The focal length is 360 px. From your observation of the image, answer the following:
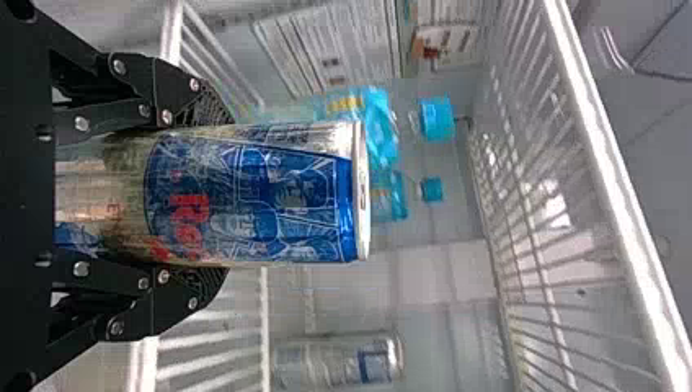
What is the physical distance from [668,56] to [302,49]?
410 mm

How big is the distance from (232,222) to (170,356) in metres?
0.189

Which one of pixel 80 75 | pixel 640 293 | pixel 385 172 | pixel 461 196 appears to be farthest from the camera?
pixel 461 196

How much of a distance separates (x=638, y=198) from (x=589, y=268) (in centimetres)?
32.2

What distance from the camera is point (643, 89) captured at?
438mm

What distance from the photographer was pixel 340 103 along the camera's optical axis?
0.848ft

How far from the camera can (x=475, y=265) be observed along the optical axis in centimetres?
50.7

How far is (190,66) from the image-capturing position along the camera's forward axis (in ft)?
1.027

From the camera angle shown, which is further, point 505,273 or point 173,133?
point 505,273

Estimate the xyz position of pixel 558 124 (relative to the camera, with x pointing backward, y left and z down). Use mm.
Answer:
(-242, -143, -48)

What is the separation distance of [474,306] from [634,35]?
1.275 feet

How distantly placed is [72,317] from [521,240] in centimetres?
38.1

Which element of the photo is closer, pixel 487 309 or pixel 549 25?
pixel 549 25

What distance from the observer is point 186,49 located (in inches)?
12.00

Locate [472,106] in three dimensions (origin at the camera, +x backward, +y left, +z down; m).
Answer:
(-0.520, -0.178, -0.129)

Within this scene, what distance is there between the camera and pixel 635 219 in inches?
7.23

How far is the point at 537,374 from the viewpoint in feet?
1.417

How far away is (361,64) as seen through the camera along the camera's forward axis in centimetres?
41.7

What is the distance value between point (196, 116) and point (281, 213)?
0.071 meters

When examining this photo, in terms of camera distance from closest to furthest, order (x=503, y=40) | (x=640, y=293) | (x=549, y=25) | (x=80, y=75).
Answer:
(x=80, y=75) < (x=640, y=293) < (x=549, y=25) < (x=503, y=40)

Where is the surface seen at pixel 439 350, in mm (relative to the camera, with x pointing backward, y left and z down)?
(-499, -125, 220)

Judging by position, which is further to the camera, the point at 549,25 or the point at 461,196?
the point at 461,196

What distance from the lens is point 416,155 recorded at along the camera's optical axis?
0.585 m
